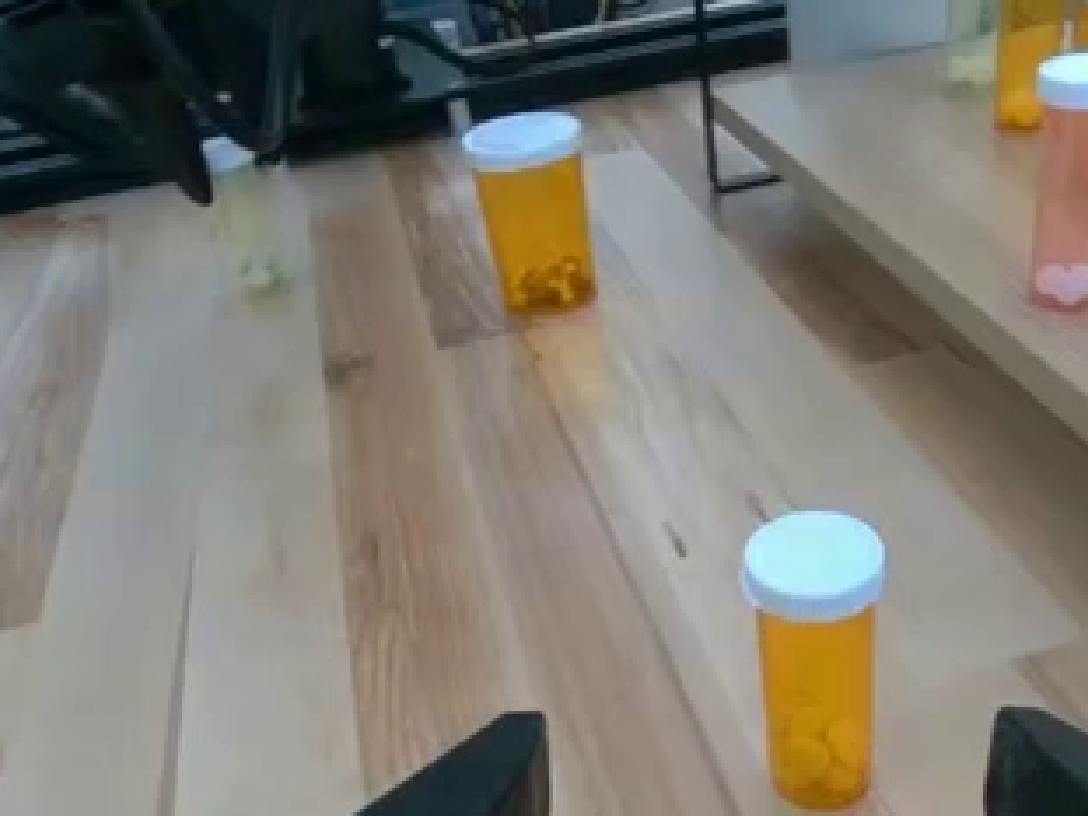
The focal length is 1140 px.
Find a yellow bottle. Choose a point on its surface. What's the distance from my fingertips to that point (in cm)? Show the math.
Where the fingertips would meet: pixel (781, 762), depth ≈ 10.9 cm
Yellow bottle: pixel (813, 565), depth ≈ 21.4 cm
Ahead = object depth - fingertip depth = 21.4 - 10.9 = 10.5 cm
Right of the fingertips ≈ 1.6 cm
Down from the fingertips ≈ -1.9 cm
Straight-line distance = √(ahead² + right² + down²) = √(10.5² + 1.6² + (-1.9)²) = 10.8 cm
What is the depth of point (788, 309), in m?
0.432
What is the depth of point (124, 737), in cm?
28.6
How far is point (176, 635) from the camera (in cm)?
31.6
